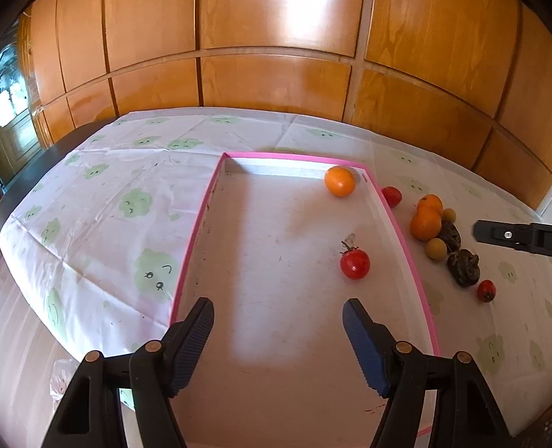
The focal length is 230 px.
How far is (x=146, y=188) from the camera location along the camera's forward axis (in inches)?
10.53

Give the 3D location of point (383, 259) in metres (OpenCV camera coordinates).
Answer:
(0.107, 0.034, 0.205)

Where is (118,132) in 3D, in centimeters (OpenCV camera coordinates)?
(-39.4, -23.8, 43.3)

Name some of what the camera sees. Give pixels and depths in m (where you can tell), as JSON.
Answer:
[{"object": "small red fruit", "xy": [486, 290]}, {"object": "pink-rimmed tray", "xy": [408, 256], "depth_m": 0.179}, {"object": "red stemmed tomato", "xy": [355, 264], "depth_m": 0.176}, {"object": "floor", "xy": [7, 315]}, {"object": "orange", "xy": [339, 181], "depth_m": 0.251}]

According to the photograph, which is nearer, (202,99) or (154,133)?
(154,133)

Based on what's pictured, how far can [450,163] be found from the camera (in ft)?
1.35

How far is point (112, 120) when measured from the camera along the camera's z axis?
1.795 feet

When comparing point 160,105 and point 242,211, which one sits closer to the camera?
point 242,211

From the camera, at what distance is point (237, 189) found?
0.853 feet

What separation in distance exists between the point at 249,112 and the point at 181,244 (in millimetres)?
386

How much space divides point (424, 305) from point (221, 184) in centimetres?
24.0

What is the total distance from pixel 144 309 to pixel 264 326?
0.10 meters

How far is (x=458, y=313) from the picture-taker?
6.53 inches

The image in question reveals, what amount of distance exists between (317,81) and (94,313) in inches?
21.80

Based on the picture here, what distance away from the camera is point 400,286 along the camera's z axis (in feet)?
0.59

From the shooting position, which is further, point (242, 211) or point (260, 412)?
point (242, 211)

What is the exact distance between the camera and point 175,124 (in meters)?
0.42

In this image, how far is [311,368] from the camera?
0.438ft
